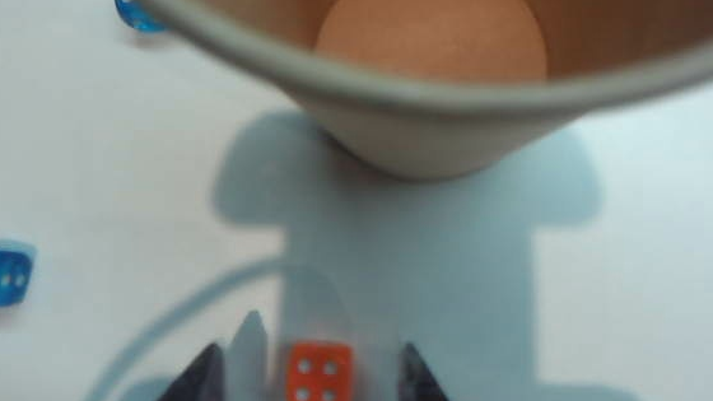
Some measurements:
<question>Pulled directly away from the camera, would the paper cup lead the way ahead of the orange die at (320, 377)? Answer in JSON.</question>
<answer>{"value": "no"}</answer>
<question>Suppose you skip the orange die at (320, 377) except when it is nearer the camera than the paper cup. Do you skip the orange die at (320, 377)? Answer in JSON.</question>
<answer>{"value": "yes"}</answer>
